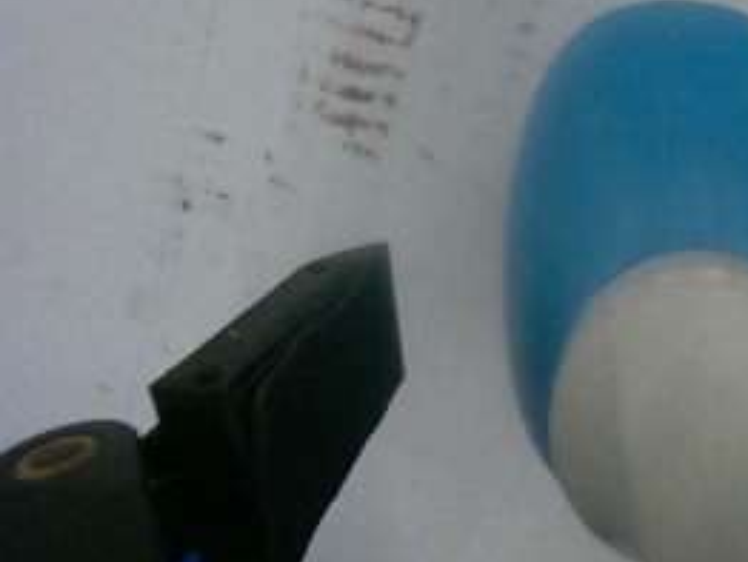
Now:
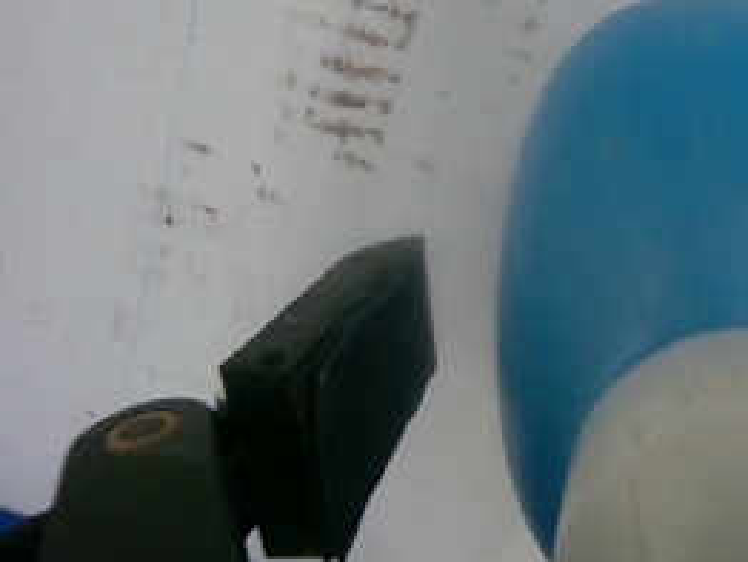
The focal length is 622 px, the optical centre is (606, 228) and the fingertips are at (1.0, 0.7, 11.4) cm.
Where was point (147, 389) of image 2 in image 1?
[159, 365]
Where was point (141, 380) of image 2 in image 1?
[154, 357]
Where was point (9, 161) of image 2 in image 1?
[33, 147]
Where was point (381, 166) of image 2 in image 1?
[385, 156]
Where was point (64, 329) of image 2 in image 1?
[81, 307]
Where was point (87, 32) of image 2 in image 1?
[110, 27]
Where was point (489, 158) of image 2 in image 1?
[487, 149]
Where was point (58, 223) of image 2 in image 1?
[78, 207]
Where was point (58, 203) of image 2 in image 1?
[78, 188]
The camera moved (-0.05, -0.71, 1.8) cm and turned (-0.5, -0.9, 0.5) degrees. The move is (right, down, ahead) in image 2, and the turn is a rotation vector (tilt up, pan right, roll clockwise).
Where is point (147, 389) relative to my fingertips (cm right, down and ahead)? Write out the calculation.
Same point in image 1: (159, 365)
Lens distortion: small
Without the rotation = (159, 365) rotated by (0.5, 0.9, -0.5) degrees = (176, 362)
Parallax in x = 176 - 147 = 29 px
Pixels from centre = 176 - 606 = -430 px
Depth = (focal length · move right - pixels from centre · move ahead) / parallax = (622 · (-0.05) - (-430) · 1.8) / 29 = (-31.1 - (-774)) / 29 = 742.9 / 29 = 25.6 cm
Right of the camera ≈ -19.1 cm
Down from the camera ≈ 6.7 cm
Offset = (right, down, depth) - fingertips = (-19.1, 6.7, 25.6) - (1.0, 0.7, 11.4) = (-20.1, 6.0, 14.2) cm
Between the fingers? no
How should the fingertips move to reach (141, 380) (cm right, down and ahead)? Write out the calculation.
Same point in image 1: (154, 357)
Lens distortion: small
Without the rotation = (154, 357) rotated by (0.5, 0.9, -0.5) degrees = (171, 354)
Parallax in x = 171 - 141 = 30 px
Pixels from centre = 171 - 606 = -435 px
Depth = (focal length · move right - pixels from centre · move ahead) / parallax = (622 · (-0.05) - (-435) · 1.8) / 30 = (-31.1 - (-783)) / 30 = 751.9 / 30 = 25.1 cm
Right of the camera ≈ -19.0 cm
Down from the camera ≈ 6.2 cm
Offset = (right, down, depth) - fingertips = (-19.0, 6.2, 25.1) - (1.0, 0.7, 11.4) = (-20.0, 5.5, 13.7) cm
Between the fingers? no
